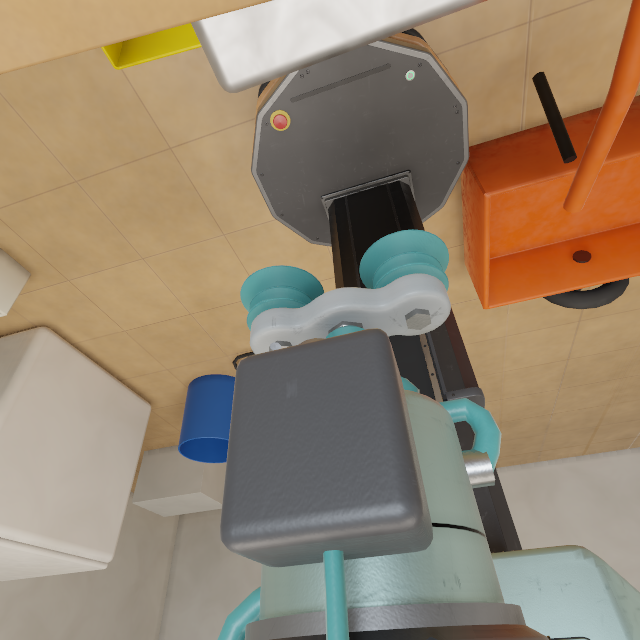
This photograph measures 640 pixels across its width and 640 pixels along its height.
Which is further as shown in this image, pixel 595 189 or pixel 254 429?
pixel 595 189

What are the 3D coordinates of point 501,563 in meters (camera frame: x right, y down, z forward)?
(0.154, 0.206, 0.341)

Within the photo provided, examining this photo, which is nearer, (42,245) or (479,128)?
(479,128)

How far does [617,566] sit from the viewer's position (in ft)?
9.517

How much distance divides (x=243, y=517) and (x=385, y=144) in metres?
1.065

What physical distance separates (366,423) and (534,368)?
8.438 feet

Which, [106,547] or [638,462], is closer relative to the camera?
[106,547]

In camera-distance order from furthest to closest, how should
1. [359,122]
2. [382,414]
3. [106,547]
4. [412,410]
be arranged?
[106,547], [359,122], [412,410], [382,414]

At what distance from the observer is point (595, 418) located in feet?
9.365

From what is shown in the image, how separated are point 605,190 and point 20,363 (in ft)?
7.728

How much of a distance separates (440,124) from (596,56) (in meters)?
0.545

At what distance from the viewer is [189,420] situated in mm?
2073

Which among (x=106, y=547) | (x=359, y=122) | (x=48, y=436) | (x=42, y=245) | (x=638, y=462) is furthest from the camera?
(x=638, y=462)

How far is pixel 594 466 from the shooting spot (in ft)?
10.898

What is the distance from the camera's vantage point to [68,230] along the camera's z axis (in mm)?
1456

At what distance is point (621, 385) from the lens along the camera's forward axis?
2507mm

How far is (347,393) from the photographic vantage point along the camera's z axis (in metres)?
0.069

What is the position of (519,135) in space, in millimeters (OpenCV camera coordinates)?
(613, -567, 1234)

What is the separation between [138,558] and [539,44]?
14.095ft

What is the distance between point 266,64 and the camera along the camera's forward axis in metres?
0.364

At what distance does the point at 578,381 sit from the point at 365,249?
7.145 ft

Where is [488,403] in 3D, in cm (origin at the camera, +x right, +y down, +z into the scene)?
(109.5, 54.3, 261.2)

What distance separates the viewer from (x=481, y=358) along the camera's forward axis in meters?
2.208
